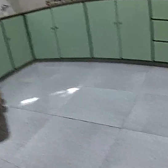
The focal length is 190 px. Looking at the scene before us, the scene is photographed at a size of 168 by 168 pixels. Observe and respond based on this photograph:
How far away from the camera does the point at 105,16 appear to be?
6.690ft

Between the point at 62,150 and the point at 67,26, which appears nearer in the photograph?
the point at 62,150

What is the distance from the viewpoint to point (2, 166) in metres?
0.898

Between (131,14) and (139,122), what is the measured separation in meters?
1.268

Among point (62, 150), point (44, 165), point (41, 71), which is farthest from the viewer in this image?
point (41, 71)

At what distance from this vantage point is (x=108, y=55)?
2.233m

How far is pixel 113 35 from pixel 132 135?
1.367 metres

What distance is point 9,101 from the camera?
5.448 feet

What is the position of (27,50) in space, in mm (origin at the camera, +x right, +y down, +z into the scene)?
(-805, -509, 2646)

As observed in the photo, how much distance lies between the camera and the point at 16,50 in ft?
8.095

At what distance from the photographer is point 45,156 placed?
37.33 inches

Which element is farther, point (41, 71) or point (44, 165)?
point (41, 71)

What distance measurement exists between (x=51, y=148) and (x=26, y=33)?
6.728ft

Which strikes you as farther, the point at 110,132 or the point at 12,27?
the point at 12,27

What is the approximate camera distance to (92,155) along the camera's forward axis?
915mm

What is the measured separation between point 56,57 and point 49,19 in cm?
53.2

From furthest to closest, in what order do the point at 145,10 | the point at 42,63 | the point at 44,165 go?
the point at 42,63
the point at 145,10
the point at 44,165

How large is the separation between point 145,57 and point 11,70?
1.687m

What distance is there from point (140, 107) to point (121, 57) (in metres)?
0.997

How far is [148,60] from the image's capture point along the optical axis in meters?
2.030

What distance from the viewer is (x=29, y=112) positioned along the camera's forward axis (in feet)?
4.663

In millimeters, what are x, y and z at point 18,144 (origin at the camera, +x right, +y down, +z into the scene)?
(-405, 363, 1068)

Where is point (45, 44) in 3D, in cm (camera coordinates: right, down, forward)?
(-52.2, -57.2, 257.9)
